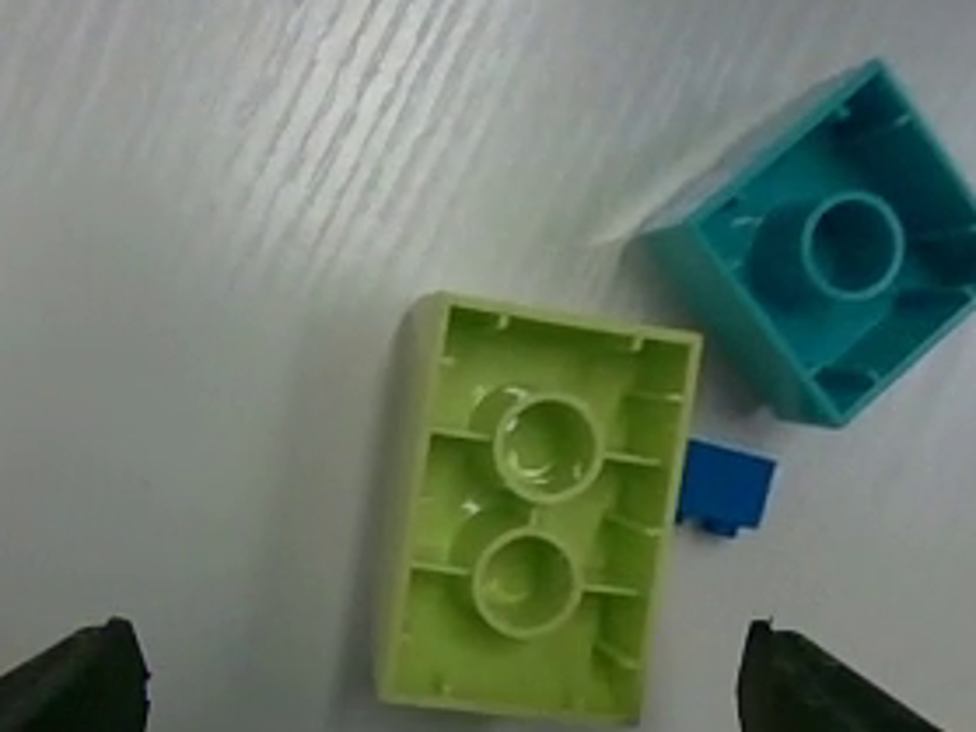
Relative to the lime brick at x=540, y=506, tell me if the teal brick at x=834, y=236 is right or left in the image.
Right
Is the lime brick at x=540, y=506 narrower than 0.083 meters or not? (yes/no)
Yes
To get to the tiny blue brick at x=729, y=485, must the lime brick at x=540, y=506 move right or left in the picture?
Right
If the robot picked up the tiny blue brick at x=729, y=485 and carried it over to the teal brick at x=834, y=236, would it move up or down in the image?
Up
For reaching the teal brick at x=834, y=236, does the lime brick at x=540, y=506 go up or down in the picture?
Up
